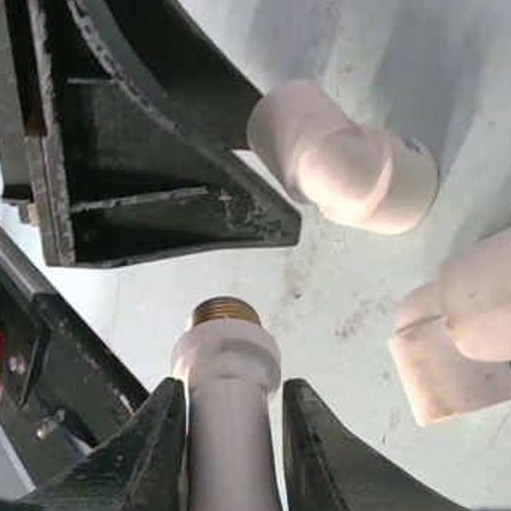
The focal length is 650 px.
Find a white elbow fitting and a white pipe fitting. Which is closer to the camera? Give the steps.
White elbow fitting: pixel (350, 167), depth: about 21.1 cm
White pipe fitting: pixel (478, 320), depth: about 18.6 cm
Compare the depths: 18.6 < 21.1
Answer: white pipe fitting
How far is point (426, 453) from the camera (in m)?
0.239
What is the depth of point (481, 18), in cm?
22.8
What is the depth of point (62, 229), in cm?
20.3
